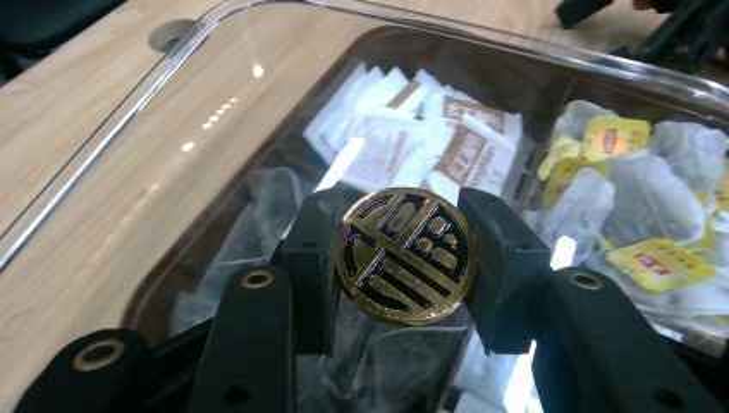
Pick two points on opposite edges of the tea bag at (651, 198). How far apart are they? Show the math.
True size: about 4.1 cm
Endpoints: (649, 153), (654, 235)
Size in pixels = sqrt((654 - 649)^2 + (235 - 153)^2) = 82 px
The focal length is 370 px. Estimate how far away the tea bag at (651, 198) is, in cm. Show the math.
Distance from the camera = focal length * true size / size in pixels = 370 * 4.1 / 82 = 18.5 cm
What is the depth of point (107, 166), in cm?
26.9
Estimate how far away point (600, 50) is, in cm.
31.2
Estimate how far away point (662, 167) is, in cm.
17.8
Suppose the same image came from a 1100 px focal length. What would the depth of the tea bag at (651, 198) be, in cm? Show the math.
Distance from the camera = focal length * true size / size in pixels = 1100 * 4.1 / 82 = 55.0 cm
